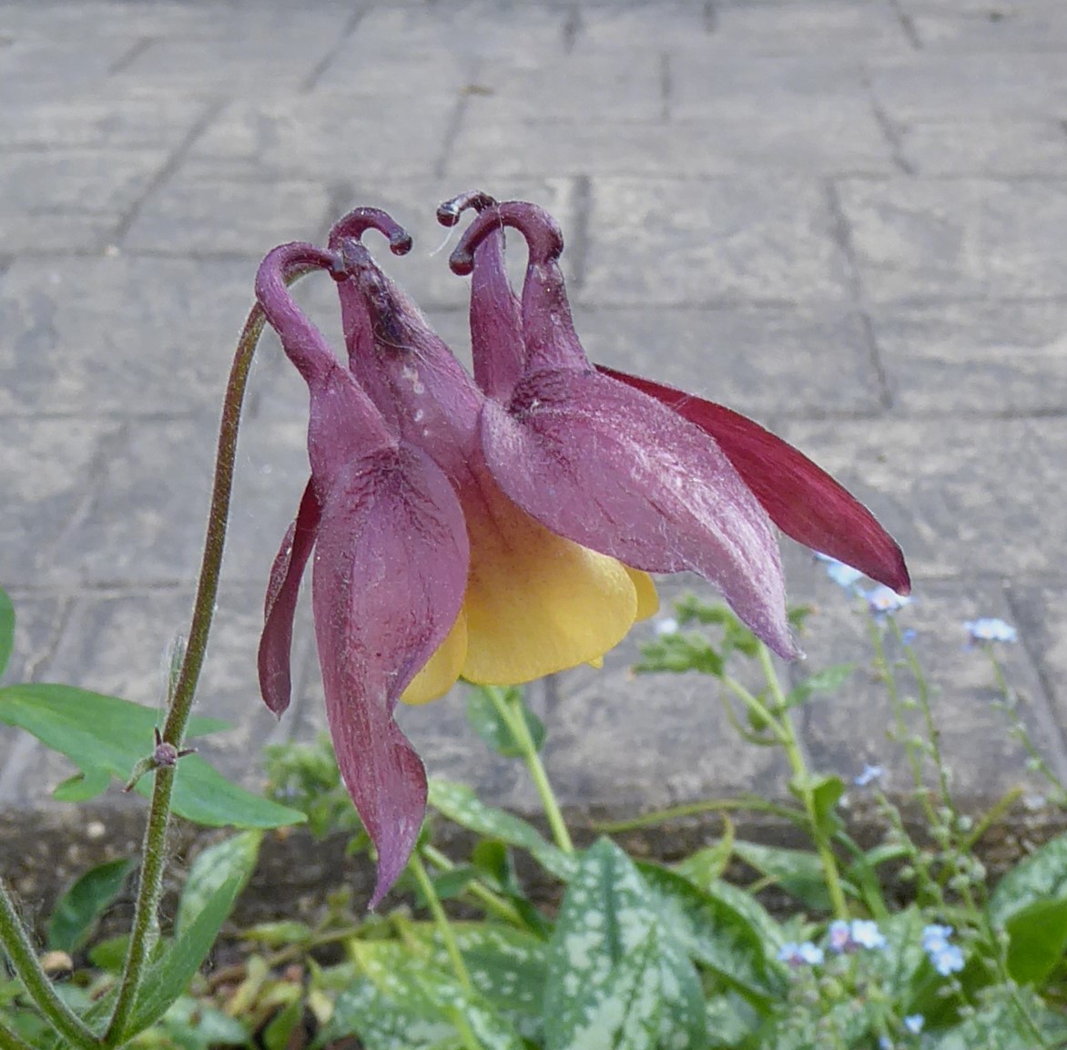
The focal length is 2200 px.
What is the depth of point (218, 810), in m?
0.20
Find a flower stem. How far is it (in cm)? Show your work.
Pixel: (804, 783)
Opposite edges: (761, 642), (844, 918)
Apparent size = √((844 - 761)² + (918 - 642)²) = 288 px
Real size ≈ 3.7 cm
Depth = focal length × real size / apparent size = 2200 × 3.7 / 288 = 28.3 cm
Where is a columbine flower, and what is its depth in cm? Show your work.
Pixel: (640, 445)
Opposite edges: (439, 215), (906, 589)
Apparent size = √((906 - 439)² + (589 - 215)²) = 598 px
Real size ≈ 4.5 cm
Depth = focal length × real size / apparent size = 2200 × 4.5 / 598 = 16.6 cm
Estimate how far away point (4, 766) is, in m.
0.34
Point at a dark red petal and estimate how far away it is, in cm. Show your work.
Pixel: (385, 627)
Opposite edges: (372, 906), (391, 448)
Apparent size = √((391 - 372)² + (906 - 448)²) = 458 px
Real size ≈ 3.3 cm
Depth = focal length × real size / apparent size = 2200 × 3.3 / 458 = 15.9 cm
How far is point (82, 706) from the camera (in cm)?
20.2
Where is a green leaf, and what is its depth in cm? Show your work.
Pixel: (193, 932)
Opposite edges: (131, 1036), (253, 831)
Apparent size = √((253 - 131)² + (1036 - 831)²) = 239 px
Real size ≈ 2.1 cm
Depth = focal length × real size / apparent size = 2200 × 2.1 / 239 = 19.3 cm
